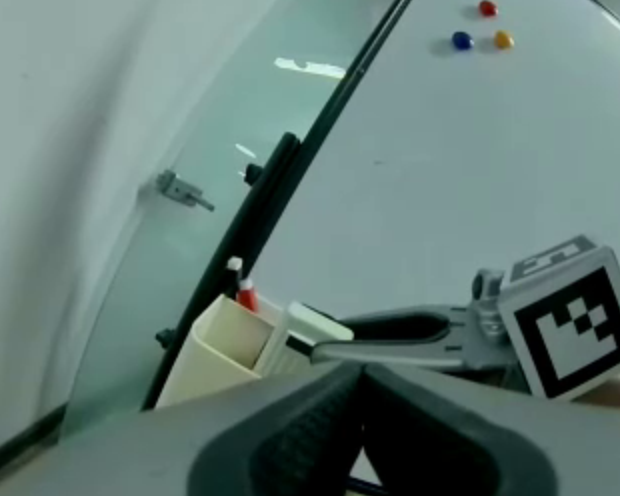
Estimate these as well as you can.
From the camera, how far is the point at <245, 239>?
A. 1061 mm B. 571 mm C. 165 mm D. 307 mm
D. 307 mm
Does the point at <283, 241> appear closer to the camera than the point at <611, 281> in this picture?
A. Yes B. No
B. No
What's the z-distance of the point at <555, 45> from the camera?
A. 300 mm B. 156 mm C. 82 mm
A. 300 mm
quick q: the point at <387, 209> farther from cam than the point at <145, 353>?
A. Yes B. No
B. No
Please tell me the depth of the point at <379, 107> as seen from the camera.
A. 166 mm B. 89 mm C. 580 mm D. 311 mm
D. 311 mm
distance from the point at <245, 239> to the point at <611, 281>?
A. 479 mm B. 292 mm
B. 292 mm
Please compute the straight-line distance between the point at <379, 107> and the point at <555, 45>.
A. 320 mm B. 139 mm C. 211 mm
A. 320 mm
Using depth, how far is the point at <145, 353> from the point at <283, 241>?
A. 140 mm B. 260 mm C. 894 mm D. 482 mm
C. 894 mm
